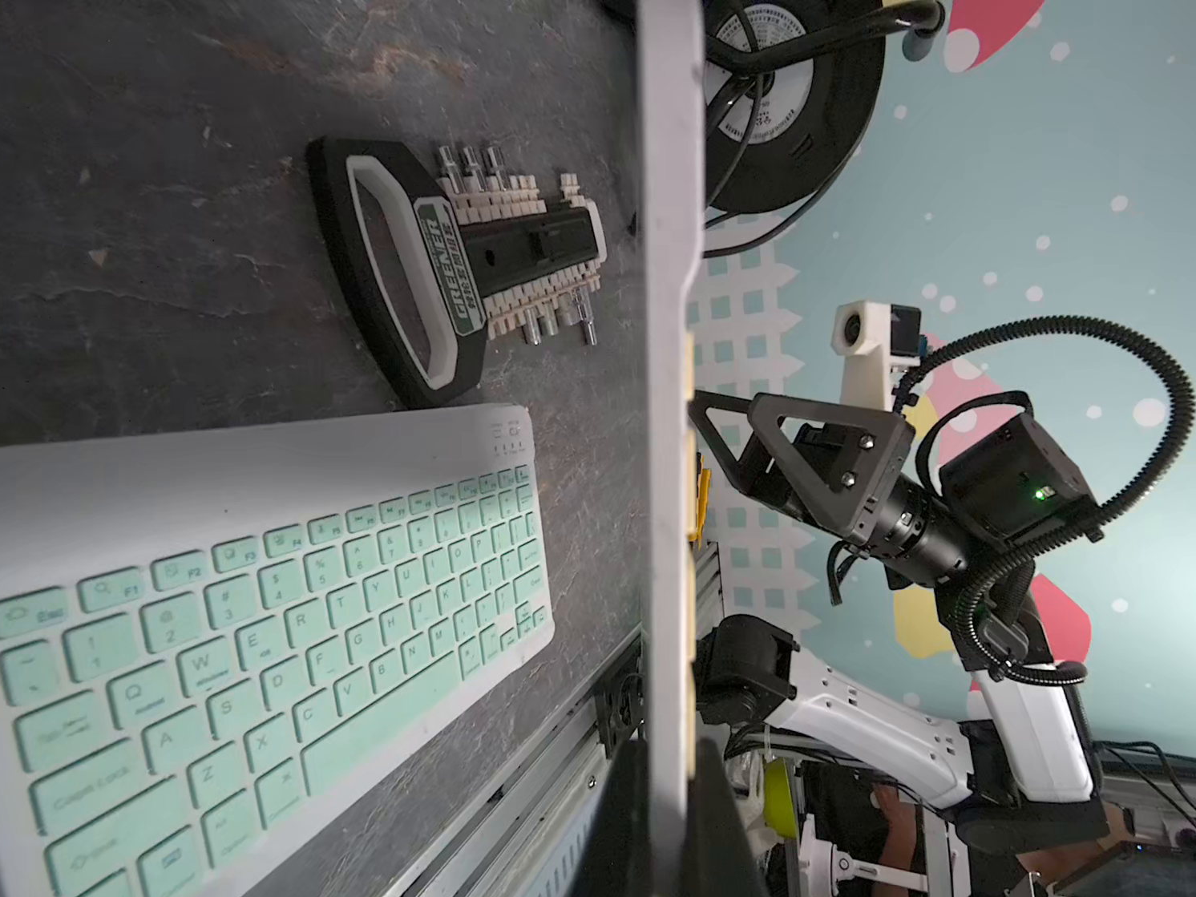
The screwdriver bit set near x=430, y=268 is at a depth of 26.7 centimetres.
